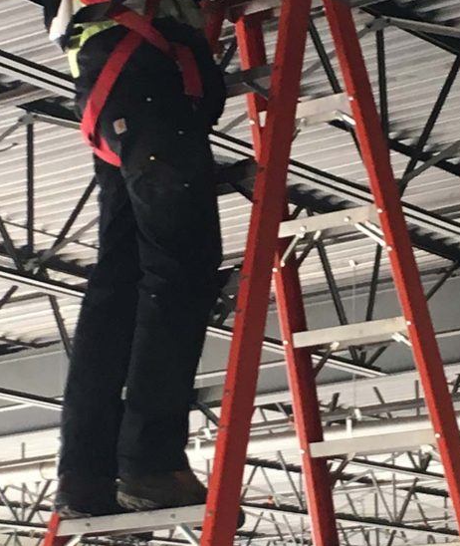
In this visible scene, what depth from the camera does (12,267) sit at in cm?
1513

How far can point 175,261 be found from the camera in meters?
5.14

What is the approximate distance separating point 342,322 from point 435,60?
4.02 metres

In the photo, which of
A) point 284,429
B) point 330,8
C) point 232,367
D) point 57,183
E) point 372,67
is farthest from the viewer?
point 284,429

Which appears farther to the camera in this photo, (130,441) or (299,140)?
(299,140)

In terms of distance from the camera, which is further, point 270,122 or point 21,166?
point 21,166

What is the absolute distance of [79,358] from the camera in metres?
5.42

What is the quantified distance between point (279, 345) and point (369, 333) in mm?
10145

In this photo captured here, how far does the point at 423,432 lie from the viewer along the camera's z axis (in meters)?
5.40

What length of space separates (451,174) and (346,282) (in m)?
3.65

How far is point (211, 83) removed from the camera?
5545mm

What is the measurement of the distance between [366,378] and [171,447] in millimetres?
13002

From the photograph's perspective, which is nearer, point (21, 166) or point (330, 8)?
point (330, 8)

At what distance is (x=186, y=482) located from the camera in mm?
5142

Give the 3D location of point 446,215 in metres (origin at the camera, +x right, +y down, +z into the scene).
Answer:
(2.15, -0.57, 15.62)

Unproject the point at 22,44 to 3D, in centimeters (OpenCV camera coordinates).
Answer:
(-172, -189, 1293)

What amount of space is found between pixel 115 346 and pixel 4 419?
1655cm

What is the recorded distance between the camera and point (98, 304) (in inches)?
214

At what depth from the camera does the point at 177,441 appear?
516 cm

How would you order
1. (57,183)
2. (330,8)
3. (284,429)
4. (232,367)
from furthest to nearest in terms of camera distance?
1. (284,429)
2. (57,183)
3. (330,8)
4. (232,367)

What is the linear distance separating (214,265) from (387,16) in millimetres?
7324

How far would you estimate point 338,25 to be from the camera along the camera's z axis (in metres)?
5.83

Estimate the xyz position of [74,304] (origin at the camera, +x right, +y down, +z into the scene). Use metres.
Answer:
(-1.96, 0.39, 19.86)
